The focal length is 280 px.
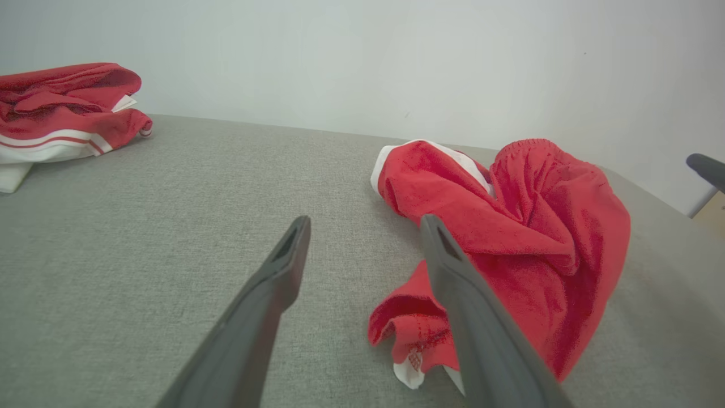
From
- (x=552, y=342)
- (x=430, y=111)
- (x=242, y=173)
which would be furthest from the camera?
(x=430, y=111)

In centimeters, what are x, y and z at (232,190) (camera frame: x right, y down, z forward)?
(-12.5, -2.5, 26.3)

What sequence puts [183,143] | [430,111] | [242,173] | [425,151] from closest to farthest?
1. [425,151]
2. [242,173]
3. [183,143]
4. [430,111]

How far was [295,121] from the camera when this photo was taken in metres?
0.605

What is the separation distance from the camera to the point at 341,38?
529mm

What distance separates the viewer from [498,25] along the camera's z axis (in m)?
0.554

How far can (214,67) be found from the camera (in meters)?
0.523

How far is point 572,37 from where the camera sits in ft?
1.914

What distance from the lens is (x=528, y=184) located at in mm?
272

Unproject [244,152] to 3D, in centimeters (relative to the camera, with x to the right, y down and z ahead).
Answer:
(-14.1, -7.6, 32.7)

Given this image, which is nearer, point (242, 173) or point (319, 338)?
point (319, 338)

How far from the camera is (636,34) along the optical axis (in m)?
0.593

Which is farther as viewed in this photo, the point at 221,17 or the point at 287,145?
the point at 221,17

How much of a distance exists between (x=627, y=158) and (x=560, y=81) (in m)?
0.393

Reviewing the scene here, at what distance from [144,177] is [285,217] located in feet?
0.489

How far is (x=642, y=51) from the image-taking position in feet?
2.027

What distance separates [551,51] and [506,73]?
0.110 metres

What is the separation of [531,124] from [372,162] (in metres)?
0.559

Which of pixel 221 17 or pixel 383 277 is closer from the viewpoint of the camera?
pixel 383 277

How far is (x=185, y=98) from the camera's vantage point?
546 mm

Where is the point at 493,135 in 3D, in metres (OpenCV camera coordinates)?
(0.331, -0.207, 0.695)

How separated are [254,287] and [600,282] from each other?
24.2cm

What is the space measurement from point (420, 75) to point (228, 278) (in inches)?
22.54
